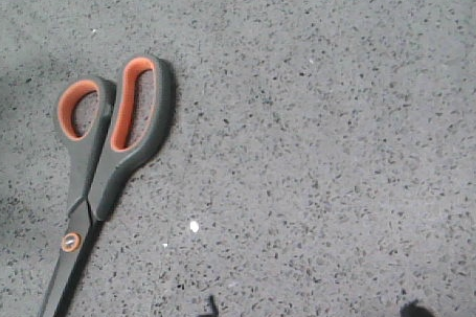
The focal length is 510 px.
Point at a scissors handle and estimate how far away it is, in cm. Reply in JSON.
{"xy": [122, 157], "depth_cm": 28.7}
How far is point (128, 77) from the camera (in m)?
0.314
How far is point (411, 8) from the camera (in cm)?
28.4
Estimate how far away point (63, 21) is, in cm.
36.7
